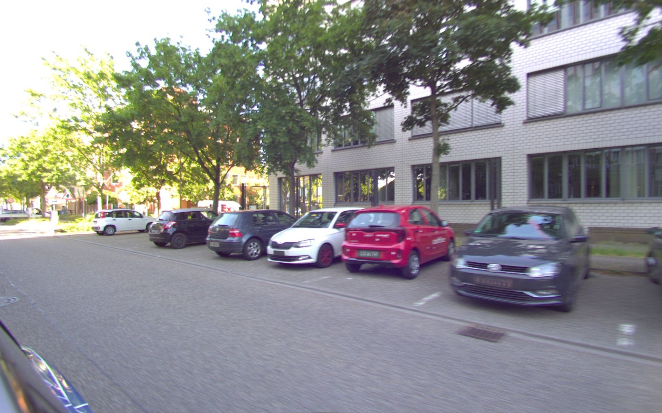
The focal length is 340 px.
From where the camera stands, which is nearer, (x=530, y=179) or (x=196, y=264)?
(x=196, y=264)

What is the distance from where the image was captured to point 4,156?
38826mm

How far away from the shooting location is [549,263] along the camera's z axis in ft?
15.0

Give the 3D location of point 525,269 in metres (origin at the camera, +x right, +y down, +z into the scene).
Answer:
(2.67, 0.84, 4.61)

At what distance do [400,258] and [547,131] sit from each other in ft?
39.2

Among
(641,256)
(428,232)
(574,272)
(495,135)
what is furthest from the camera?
(495,135)

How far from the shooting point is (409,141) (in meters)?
18.9

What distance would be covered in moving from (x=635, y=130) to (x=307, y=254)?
13.3 meters

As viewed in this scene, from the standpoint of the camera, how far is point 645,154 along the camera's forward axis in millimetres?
12994

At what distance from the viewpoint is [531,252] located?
488cm

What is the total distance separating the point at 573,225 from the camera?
20.0ft

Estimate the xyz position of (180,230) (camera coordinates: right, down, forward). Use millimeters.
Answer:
(-5498, 936, 12993)

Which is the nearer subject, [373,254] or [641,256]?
[373,254]

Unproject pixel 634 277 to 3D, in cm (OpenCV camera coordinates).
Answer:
(601, 138, 669)

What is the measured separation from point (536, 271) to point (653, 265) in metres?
5.16

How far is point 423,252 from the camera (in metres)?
7.21

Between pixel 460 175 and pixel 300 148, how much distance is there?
9075 mm

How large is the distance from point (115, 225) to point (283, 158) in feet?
44.8

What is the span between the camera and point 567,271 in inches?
181

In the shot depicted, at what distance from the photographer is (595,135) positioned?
13.5 m

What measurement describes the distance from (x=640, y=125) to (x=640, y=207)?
293 centimetres

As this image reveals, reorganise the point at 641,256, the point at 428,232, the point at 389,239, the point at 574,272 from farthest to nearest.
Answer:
the point at 641,256 > the point at 428,232 > the point at 389,239 > the point at 574,272

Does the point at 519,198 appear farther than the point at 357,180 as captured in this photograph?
No
